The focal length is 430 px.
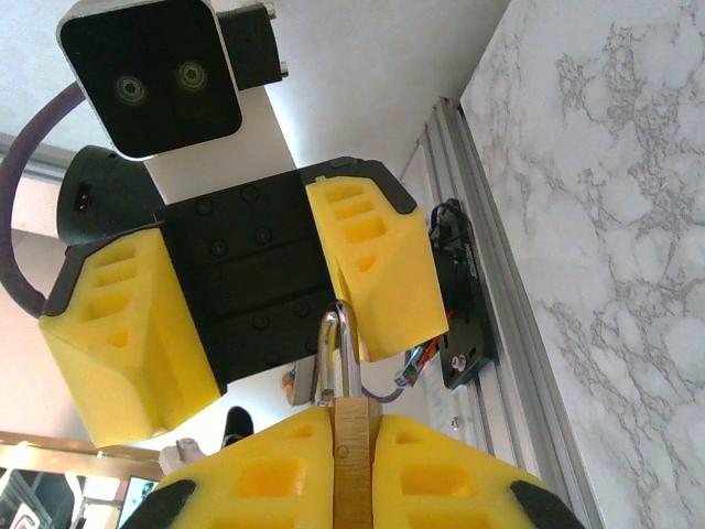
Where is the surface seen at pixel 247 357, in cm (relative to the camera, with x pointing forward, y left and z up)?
(15.8, 3.8, -3.3)

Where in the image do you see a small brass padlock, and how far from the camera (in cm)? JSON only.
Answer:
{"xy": [355, 474], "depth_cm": 7.5}

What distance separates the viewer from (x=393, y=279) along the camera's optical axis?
3.67 inches

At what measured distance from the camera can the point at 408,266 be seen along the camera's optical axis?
9.7 cm

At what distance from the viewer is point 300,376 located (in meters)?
1.89

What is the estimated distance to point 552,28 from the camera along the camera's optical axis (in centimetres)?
35.9

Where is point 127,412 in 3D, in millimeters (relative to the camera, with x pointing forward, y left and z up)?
(82, 43, -28)

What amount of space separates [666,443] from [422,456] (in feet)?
0.59

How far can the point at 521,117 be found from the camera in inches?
14.79

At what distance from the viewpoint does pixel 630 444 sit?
206 millimetres

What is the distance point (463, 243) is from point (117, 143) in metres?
0.34

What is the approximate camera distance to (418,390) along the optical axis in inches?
18.12

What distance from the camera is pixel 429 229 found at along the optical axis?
21.03 inches

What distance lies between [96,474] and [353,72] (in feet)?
10.97

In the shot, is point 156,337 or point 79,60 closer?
point 156,337

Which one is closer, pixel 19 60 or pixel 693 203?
pixel 693 203

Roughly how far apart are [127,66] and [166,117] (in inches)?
0.68

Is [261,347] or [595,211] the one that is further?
[595,211]
